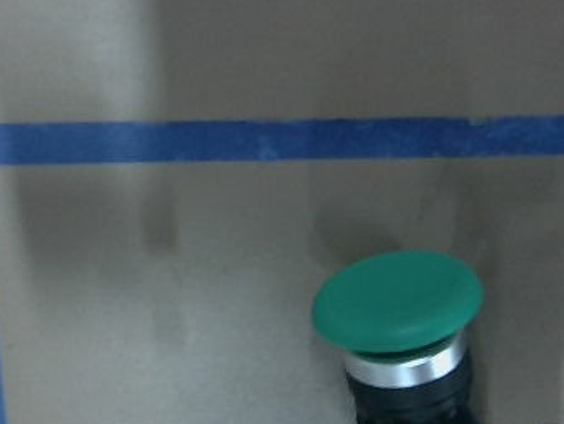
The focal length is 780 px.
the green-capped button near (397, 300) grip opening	3.7 cm.
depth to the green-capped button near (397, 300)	17.2 cm.
